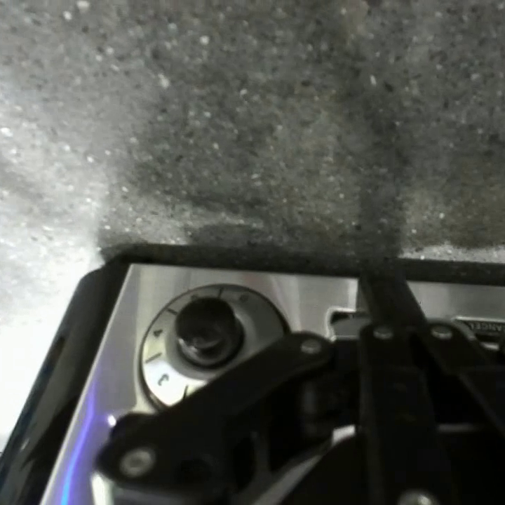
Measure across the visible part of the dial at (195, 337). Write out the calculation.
Actual span ~ 4.6 cm
Endpoints: (141, 372), (262, 296)
Span in pixels = sqrt((262 - 141)**2 + (372 - 296)**2) = 143 px
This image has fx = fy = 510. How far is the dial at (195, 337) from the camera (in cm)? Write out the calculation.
Depth = focal length * actual span / span in pixels = 510 * 4.6 / 143 = 16.4 cm
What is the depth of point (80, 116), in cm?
15.9
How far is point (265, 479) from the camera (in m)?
0.107
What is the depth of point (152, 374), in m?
0.162
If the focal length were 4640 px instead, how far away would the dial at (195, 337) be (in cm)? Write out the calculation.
Depth = focal length * actual span / span in pixels = 4640 * 4.6 / 143 = 149.3 cm
